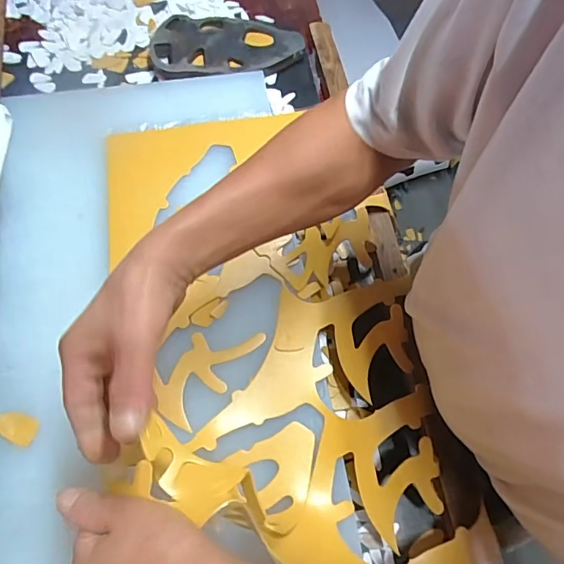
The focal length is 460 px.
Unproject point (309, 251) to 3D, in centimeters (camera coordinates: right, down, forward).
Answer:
(3.2, -3.6, 54.3)

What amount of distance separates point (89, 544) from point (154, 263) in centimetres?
19.8

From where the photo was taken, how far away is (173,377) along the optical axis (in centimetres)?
49.6

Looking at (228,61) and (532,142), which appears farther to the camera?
(228,61)

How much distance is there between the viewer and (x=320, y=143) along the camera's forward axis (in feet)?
1.204

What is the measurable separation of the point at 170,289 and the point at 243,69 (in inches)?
18.65

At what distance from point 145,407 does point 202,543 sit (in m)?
0.097

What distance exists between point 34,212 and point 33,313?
0.444ft

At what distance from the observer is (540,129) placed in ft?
0.783

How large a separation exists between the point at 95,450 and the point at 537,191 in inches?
13.28

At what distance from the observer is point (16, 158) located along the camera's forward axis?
1.971 feet

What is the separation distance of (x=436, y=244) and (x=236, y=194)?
164 mm

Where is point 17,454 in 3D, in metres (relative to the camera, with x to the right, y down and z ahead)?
(-0.268, 0.175, 0.466)

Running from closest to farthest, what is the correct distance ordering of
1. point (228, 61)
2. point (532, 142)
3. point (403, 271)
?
point (532, 142), point (403, 271), point (228, 61)

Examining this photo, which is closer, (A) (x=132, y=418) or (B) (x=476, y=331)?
(A) (x=132, y=418)

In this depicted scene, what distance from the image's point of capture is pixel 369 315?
1.688 feet

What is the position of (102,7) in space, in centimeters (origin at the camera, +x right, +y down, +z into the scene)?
(-30.0, -46.0, 77.0)

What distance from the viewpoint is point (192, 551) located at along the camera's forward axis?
292 millimetres

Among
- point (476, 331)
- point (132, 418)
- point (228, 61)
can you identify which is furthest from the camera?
point (228, 61)

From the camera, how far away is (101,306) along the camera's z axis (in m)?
0.326

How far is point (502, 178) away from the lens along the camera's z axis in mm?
269

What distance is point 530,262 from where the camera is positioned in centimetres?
25.6
